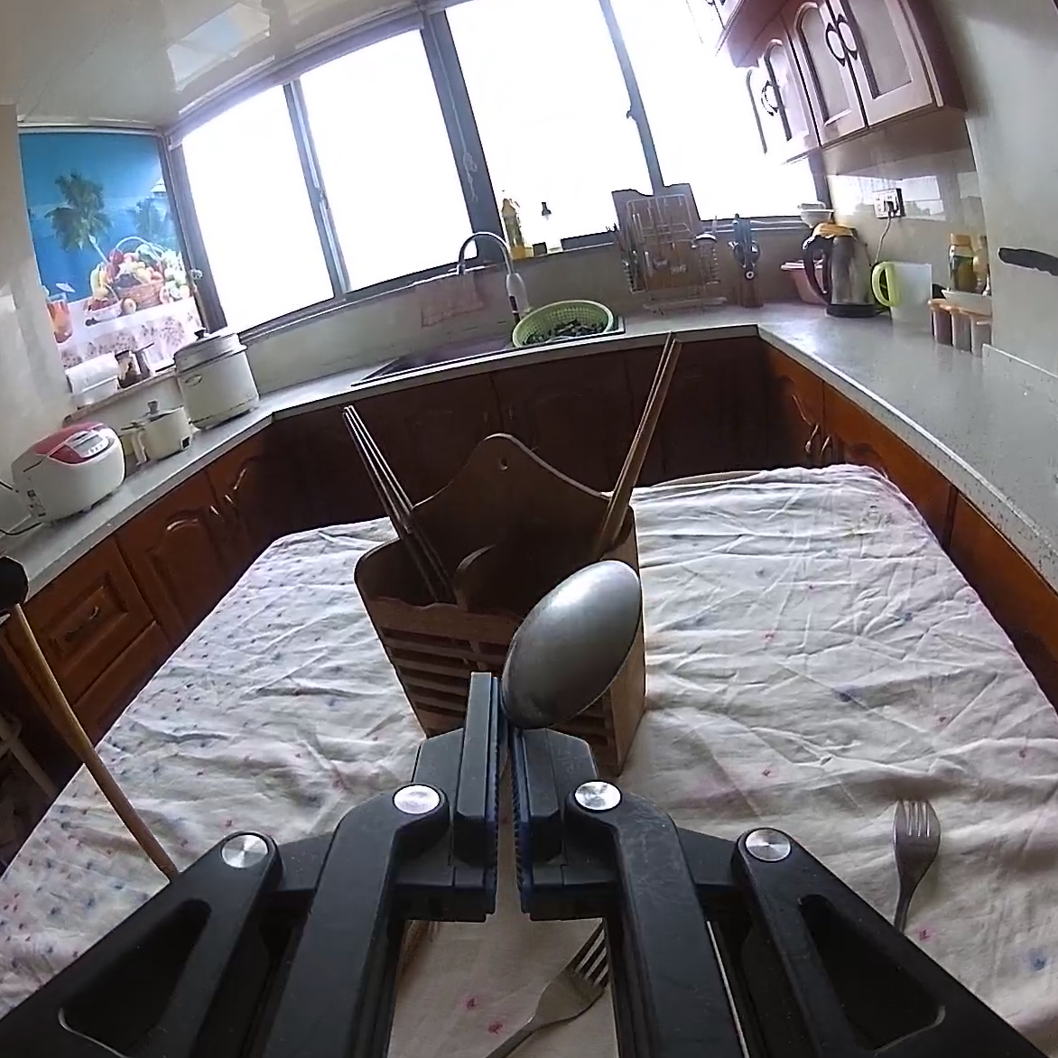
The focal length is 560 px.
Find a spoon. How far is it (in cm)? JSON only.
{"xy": [571, 644], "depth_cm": 10.0}
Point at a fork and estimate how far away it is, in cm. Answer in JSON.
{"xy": [581, 982], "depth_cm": 19.5}
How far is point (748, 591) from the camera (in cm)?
41.9
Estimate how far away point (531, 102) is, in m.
1.605
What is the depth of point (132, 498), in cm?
112.1
